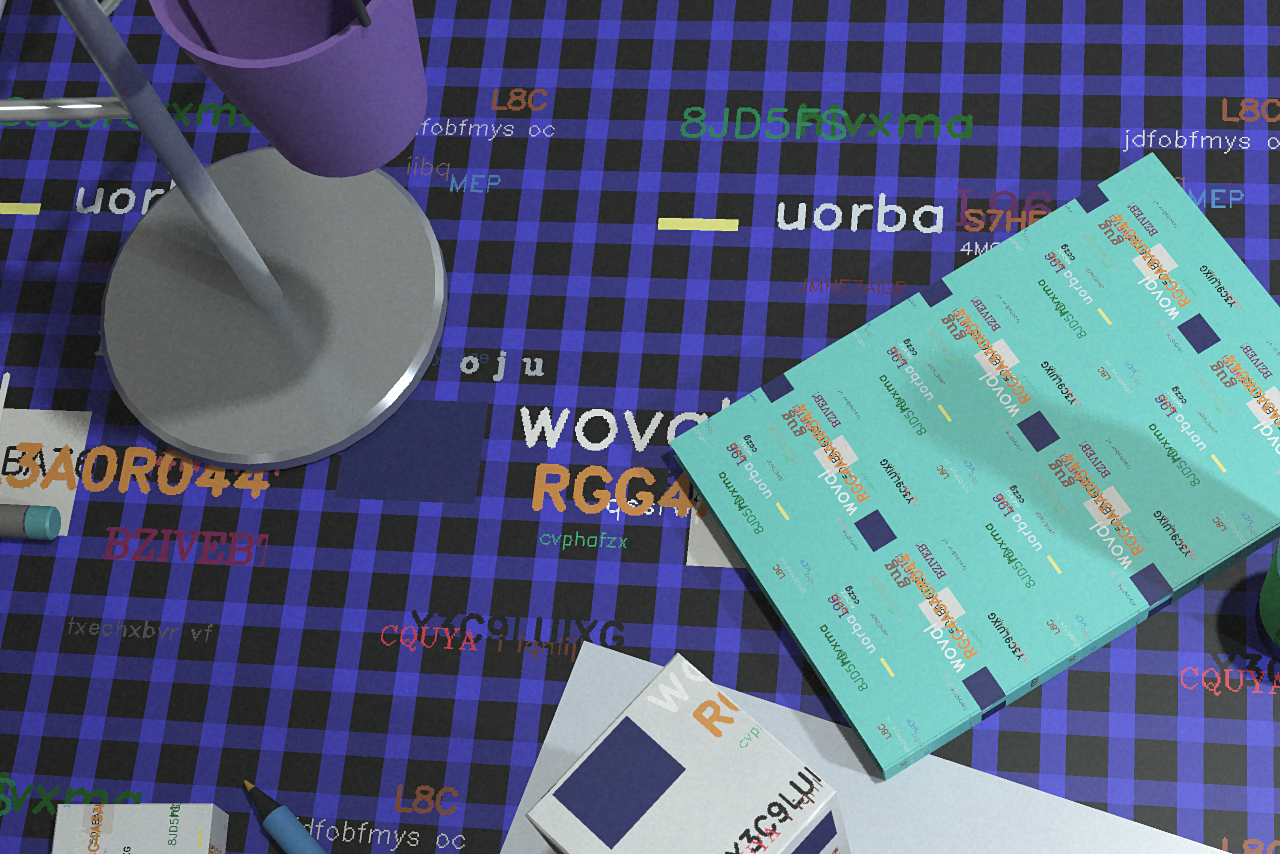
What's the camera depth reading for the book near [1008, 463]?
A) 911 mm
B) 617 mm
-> A
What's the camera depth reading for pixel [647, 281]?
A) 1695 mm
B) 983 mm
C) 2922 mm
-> B
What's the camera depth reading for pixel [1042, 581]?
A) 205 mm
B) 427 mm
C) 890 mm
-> C
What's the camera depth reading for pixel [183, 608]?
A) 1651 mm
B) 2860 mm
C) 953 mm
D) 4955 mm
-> C
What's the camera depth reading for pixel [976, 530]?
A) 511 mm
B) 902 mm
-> B
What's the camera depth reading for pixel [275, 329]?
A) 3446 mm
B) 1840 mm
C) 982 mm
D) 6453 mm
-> C
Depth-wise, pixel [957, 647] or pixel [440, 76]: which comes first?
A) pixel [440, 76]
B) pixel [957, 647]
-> B
